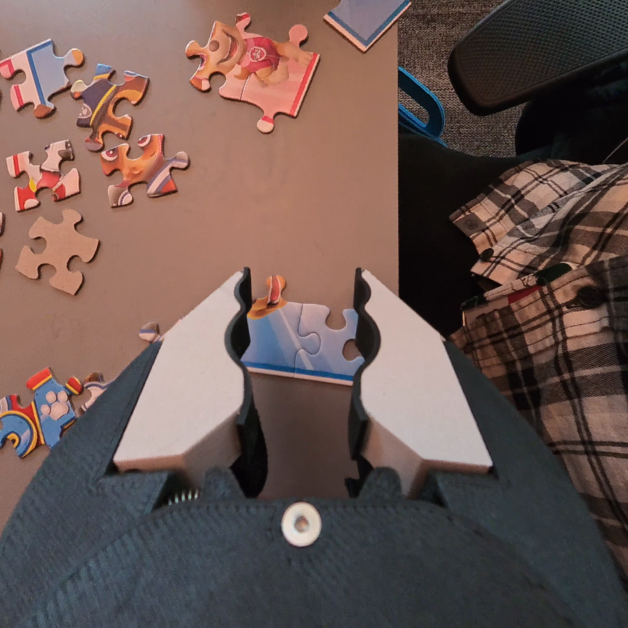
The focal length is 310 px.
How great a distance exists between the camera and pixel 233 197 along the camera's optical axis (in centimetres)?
17.1

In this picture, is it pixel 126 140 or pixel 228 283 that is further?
pixel 126 140

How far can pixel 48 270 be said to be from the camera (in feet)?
0.565

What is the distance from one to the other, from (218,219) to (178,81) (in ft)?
0.282

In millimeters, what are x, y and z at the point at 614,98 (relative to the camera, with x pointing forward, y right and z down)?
(308, 288, -209)

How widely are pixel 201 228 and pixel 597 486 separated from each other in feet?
0.806

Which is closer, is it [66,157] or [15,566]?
[15,566]

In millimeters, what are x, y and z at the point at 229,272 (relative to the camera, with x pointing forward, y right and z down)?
(169, -47, -23)

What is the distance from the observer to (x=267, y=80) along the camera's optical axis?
0.173m

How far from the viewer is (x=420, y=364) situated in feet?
0.281

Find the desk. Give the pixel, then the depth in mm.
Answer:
(274, 194), 171 mm

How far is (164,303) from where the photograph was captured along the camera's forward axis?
6.66 inches

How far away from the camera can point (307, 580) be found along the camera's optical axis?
4.4 cm

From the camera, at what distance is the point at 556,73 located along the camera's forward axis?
0.846 ft

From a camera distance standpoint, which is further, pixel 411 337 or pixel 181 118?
pixel 181 118

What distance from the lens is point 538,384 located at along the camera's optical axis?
0.192 metres

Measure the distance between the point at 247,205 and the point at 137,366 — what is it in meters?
0.116

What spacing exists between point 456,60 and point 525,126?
12.6 cm
